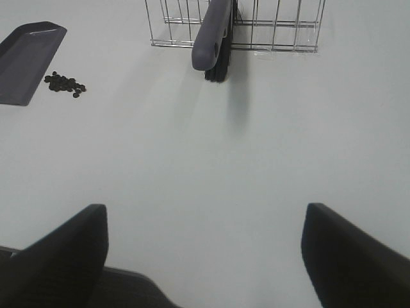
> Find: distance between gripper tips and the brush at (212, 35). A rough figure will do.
29 cm
